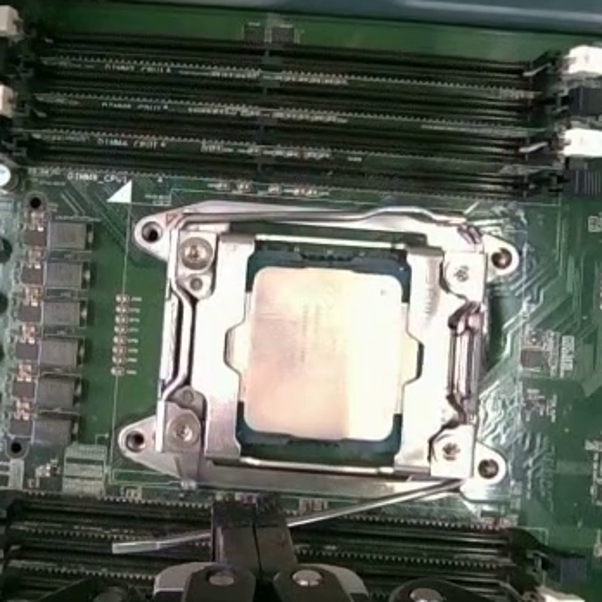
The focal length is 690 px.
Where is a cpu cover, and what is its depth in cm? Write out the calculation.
Location: (198, 339)
Endpoints: (164, 337), (479, 360)
Apparent span = √((479 − 164)² + (360 − 337)²) = 316 px
Real span ≈ 8.2 cm
Depth = focal length × real span ÷ apparent span = 690 × 8.2 ÷ 316 = 17.9 cm
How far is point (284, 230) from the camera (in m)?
0.182
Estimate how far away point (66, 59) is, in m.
0.184
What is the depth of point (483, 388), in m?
0.182
